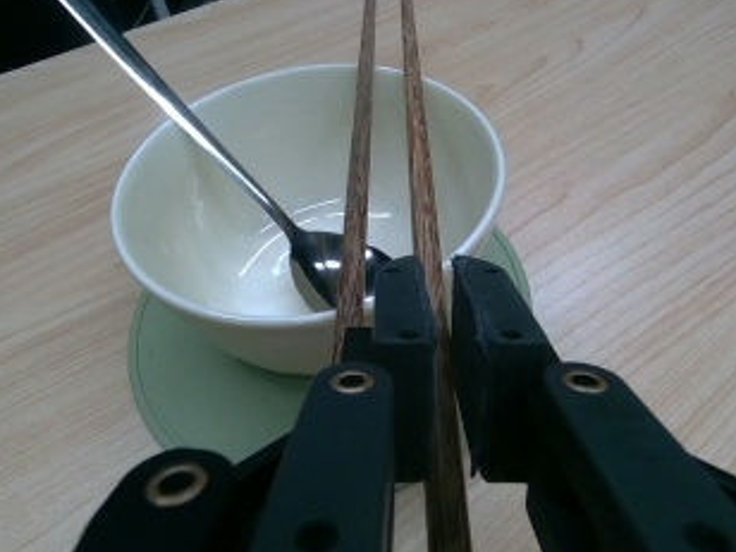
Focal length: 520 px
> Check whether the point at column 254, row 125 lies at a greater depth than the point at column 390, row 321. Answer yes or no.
Yes
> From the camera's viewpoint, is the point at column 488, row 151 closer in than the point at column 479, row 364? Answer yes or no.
No
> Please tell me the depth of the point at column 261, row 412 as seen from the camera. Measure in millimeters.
183
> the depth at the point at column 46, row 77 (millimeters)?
359
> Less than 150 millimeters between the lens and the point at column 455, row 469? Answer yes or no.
Yes
